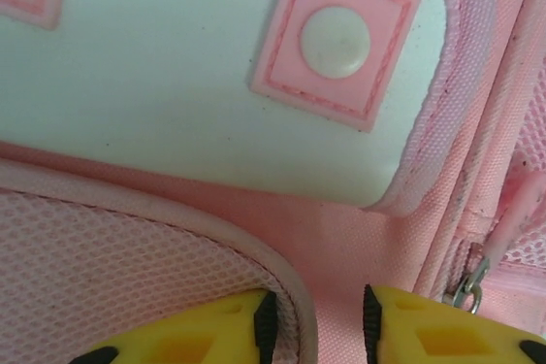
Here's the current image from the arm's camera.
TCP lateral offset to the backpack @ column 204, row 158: 2.3 cm left
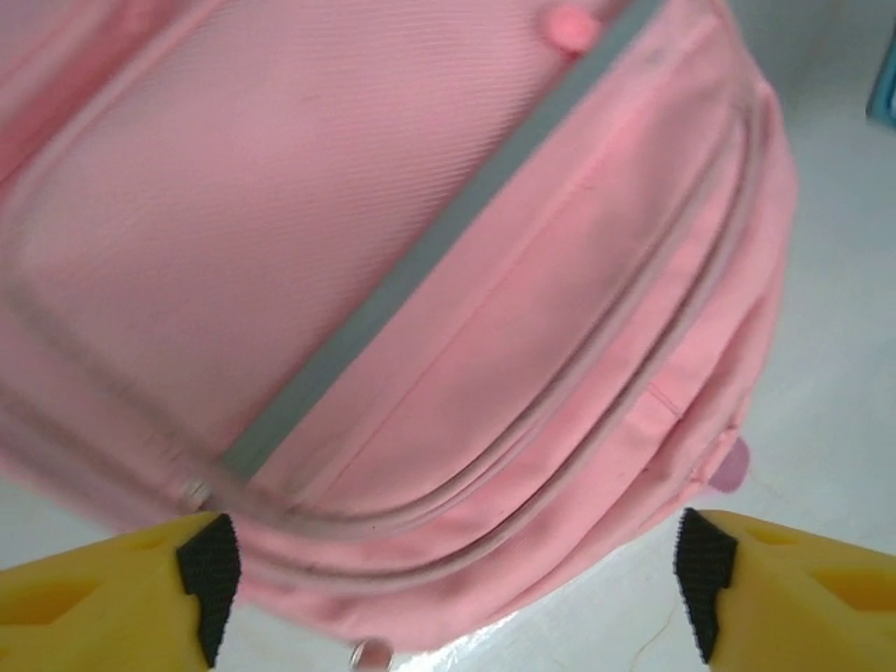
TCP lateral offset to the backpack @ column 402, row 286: 1.6 cm left
